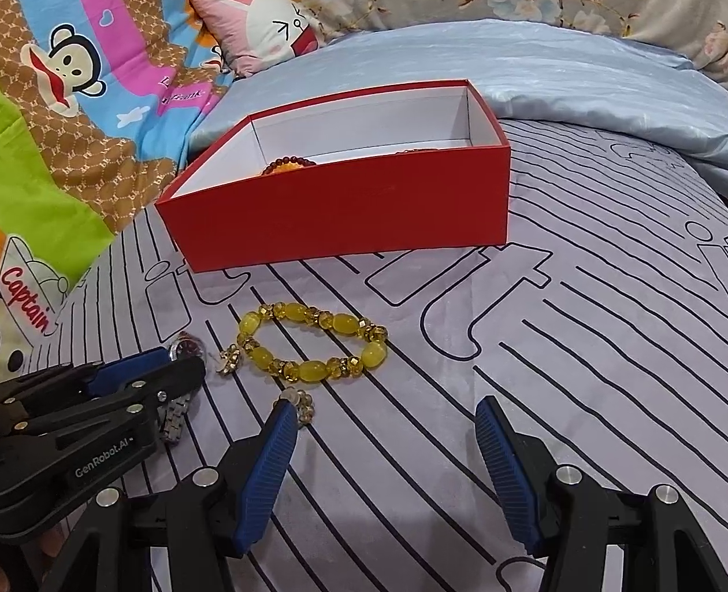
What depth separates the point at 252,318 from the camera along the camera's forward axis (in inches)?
7.88

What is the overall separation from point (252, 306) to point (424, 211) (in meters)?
0.117

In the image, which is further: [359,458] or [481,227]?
[481,227]

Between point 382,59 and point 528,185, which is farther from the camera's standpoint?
point 382,59

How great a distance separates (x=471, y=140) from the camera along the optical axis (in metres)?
0.315

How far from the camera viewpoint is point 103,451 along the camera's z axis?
8.7cm

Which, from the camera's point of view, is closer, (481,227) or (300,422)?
(300,422)

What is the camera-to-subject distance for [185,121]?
0.489 meters

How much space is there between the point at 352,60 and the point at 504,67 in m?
0.327

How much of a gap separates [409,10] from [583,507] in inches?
48.74

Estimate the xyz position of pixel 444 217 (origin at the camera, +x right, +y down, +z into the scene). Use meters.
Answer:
(0.046, -0.045, 0.199)

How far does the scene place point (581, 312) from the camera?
6.32 inches

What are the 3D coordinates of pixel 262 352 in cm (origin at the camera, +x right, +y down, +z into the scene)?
(-5.4, 2.9, 18.2)

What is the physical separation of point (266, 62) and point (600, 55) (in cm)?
85.5

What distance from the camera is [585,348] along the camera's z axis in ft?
0.480

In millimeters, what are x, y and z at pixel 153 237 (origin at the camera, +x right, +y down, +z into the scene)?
(-217, -63, 322)

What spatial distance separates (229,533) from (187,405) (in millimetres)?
133

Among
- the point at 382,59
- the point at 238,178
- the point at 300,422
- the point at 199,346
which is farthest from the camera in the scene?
the point at 382,59

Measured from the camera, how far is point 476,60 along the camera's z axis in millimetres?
489

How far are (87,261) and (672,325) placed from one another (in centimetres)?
54.2

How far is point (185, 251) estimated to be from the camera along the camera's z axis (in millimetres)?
239

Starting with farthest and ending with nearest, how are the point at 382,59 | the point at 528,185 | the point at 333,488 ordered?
the point at 382,59 > the point at 528,185 > the point at 333,488

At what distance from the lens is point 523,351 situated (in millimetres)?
155
